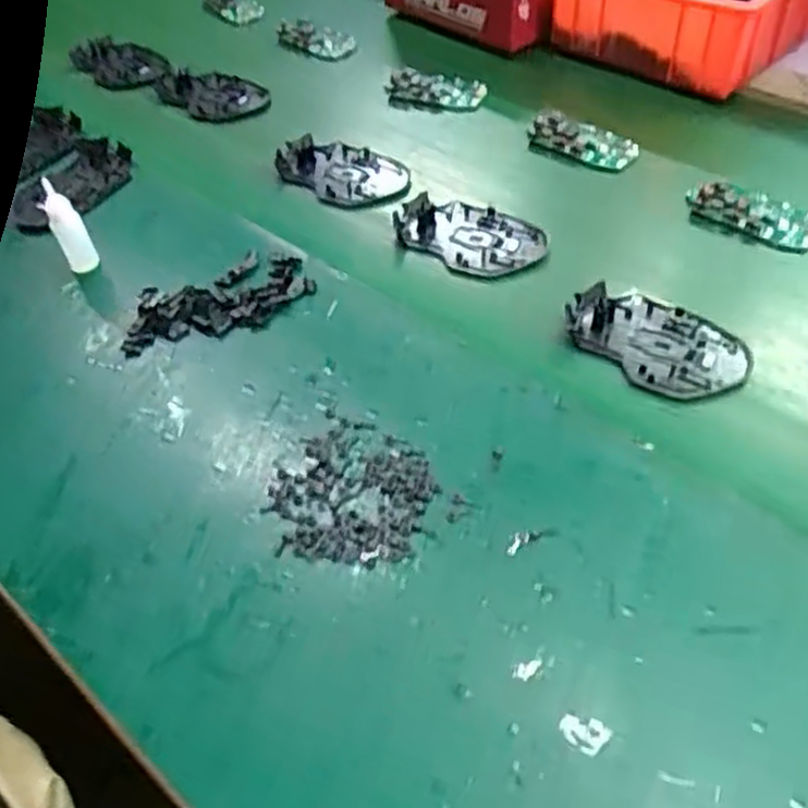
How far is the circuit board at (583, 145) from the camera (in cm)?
69.5
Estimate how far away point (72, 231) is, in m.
0.591
